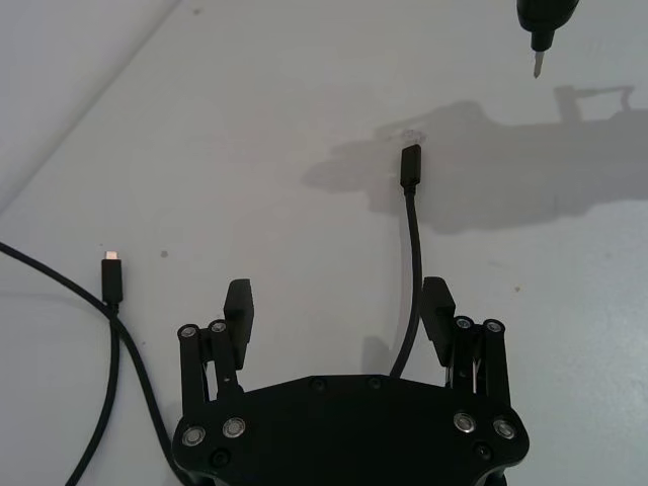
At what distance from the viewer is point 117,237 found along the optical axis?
0.264 metres

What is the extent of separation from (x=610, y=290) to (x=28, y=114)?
416 millimetres

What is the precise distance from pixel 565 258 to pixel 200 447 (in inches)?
8.23

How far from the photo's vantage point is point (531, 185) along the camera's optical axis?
247mm

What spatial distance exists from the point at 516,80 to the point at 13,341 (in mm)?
377

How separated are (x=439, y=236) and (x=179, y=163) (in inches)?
7.59

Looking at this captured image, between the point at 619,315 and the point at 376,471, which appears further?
the point at 619,315

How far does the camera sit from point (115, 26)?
1.221 feet

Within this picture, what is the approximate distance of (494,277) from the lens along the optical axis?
22.0 cm

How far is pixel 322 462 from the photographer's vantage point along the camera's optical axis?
0.091 meters

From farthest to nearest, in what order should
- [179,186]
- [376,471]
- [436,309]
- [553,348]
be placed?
1. [179,186]
2. [553,348]
3. [436,309]
4. [376,471]

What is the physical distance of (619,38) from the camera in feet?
0.980

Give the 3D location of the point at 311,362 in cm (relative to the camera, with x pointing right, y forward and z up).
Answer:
(-0.7, 20.5, -6.5)

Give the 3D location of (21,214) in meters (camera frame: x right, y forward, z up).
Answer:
(-0.221, 0.287, 0.017)

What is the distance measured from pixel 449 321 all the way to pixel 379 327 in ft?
0.218

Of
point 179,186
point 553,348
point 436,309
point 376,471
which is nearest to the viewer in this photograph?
point 376,471

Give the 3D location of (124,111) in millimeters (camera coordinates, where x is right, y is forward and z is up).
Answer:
(-172, 337, 106)

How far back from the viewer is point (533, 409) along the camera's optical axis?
185 millimetres

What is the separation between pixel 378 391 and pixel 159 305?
0.166 m

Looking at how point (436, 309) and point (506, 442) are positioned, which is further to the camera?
point (436, 309)

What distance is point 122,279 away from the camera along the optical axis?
0.244 metres

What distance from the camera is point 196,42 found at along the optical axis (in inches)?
15.11
